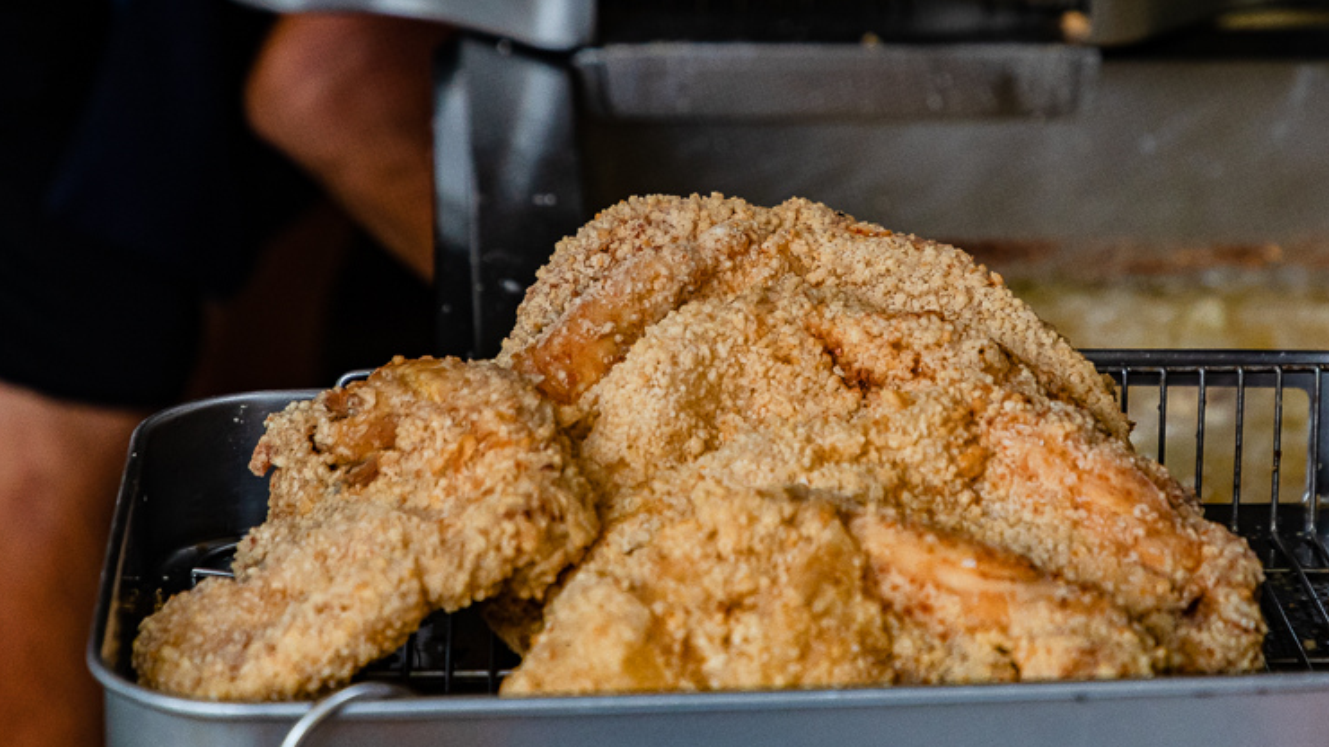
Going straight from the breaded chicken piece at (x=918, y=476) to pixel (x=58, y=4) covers 76 centimeters.
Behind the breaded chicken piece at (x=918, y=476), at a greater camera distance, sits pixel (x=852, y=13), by 39 centimeters.
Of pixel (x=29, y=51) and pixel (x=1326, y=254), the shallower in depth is pixel (x=1326, y=254).
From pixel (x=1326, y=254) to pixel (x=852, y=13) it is 23 centimeters.
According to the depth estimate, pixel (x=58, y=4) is 122 centimeters from the camera.
